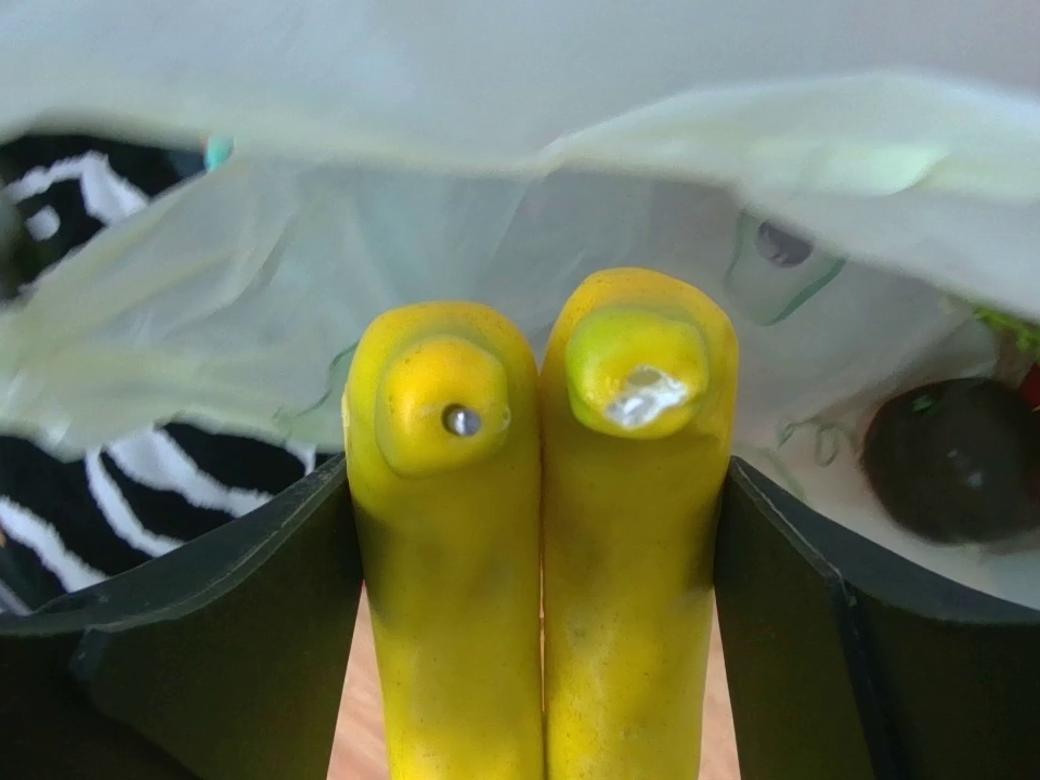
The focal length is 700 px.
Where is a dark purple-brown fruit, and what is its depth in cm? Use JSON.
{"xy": [961, 458], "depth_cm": 24.1}
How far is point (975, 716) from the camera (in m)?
0.056
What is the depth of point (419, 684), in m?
0.120
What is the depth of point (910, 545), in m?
0.274
